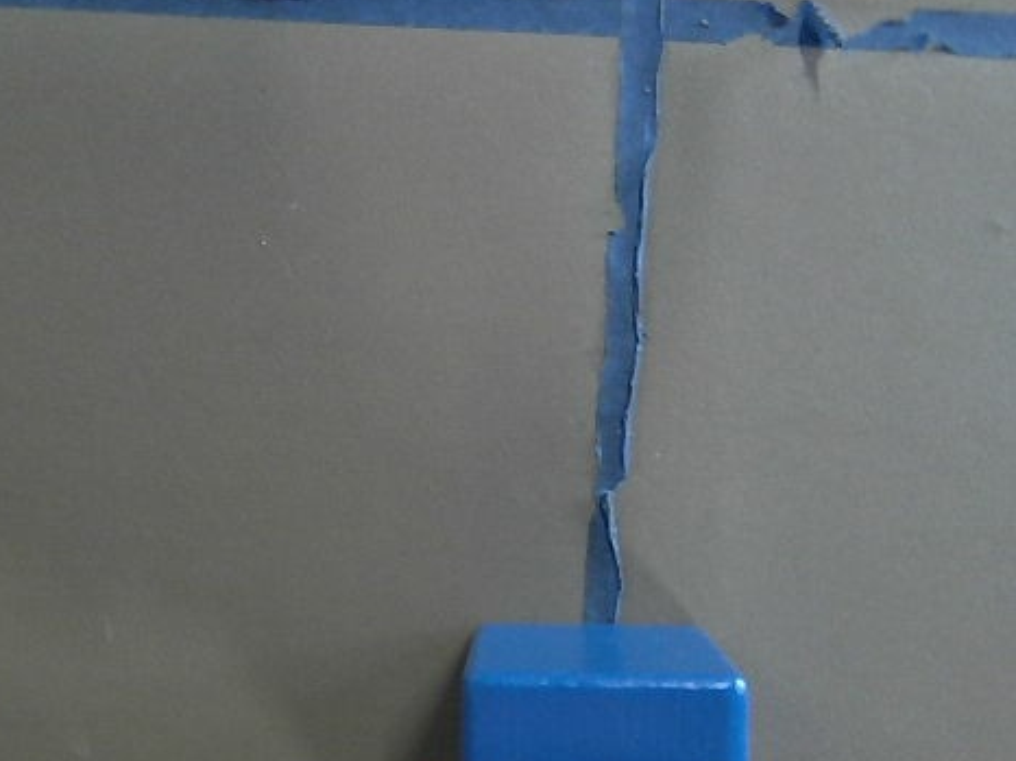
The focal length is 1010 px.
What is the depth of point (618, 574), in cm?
22.3
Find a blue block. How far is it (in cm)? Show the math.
Pixel: (589, 701)
Endpoints: (465, 686), (748, 726)
Apparent span = sqrt((748 - 465)^2 + (726 - 686)^2) = 286 px
Actual span ≈ 4.9 cm
Distance from the camera = focal length * actual span / apparent span = 1010 * 4.9 / 286 = 17.3 cm
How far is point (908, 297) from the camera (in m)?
0.22
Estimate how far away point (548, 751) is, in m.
0.17
